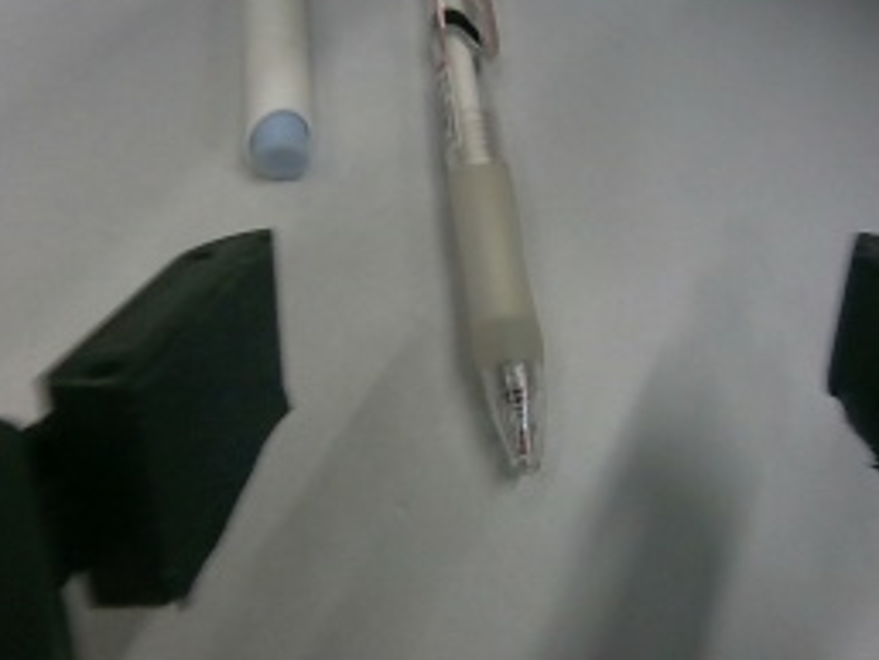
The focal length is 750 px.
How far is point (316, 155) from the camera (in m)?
0.15
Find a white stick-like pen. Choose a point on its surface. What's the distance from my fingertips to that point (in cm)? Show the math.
Where the fingertips would meet: pixel (552, 300), depth ≈ 11.4 cm
White stick-like pen: pixel (278, 76), depth ≈ 14.0 cm
Forward = object depth − fingertip depth = 14.0 − 11.4 = 2.6 cm
Right of the fingertips ≈ -4.9 cm
Down from the fingertips ≈ -4.0 cm
Total distance = √(forward² + right² + down²) = √(2.6² + (-4.9)² + (-4.0)²) = 6.8 cm
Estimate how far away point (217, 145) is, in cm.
14.5
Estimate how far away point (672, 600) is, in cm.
10.7
